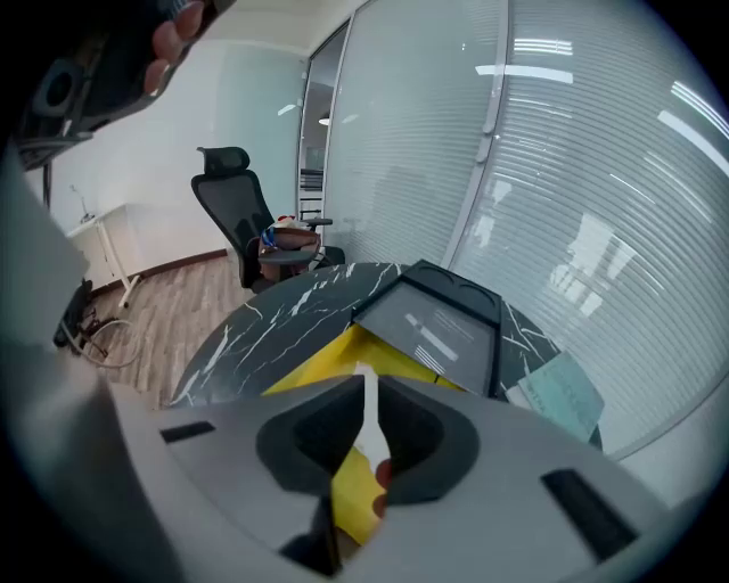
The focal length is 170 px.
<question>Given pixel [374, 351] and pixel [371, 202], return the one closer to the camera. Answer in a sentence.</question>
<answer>Between pixel [374, 351] and pixel [371, 202], the one closer to the camera is pixel [374, 351].</answer>
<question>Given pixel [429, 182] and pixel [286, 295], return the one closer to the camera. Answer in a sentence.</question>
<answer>Between pixel [429, 182] and pixel [286, 295], the one closer to the camera is pixel [286, 295].</answer>
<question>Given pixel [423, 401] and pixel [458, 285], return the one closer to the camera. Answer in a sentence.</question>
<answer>Between pixel [423, 401] and pixel [458, 285], the one closer to the camera is pixel [423, 401].</answer>
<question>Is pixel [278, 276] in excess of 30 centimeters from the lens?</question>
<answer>yep</answer>
